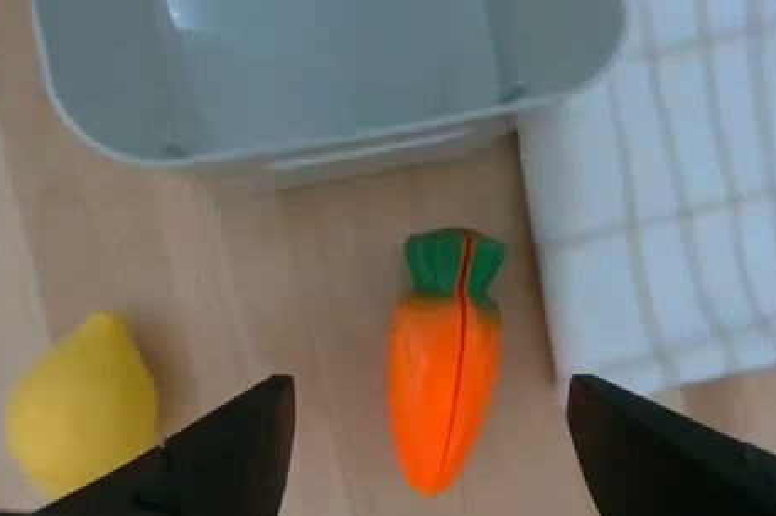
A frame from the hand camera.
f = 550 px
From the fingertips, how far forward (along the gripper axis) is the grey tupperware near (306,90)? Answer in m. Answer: 0.118 meters.
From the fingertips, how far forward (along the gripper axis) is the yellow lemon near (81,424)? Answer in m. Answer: 0.044 meters.
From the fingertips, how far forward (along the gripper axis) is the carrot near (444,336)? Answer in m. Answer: 0.063 meters.
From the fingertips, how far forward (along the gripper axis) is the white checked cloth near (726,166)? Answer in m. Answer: 0.115 meters.
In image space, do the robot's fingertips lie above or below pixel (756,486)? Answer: Above.
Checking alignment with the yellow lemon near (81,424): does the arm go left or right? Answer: Left.
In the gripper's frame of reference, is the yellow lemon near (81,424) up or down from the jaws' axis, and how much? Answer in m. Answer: 0.033 meters down.
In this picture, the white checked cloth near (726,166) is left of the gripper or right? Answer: Right.
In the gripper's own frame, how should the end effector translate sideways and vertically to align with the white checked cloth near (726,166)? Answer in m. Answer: 0.117 meters right, then 0.036 meters up.
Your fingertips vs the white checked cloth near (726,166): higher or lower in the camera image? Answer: Lower.
